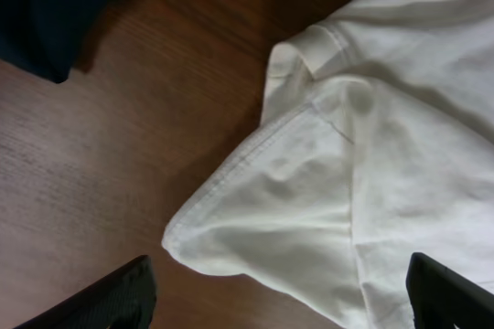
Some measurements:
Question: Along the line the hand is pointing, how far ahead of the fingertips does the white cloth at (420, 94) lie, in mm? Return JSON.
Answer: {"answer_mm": 92}

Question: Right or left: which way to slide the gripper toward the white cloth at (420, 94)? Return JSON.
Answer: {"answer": "right"}

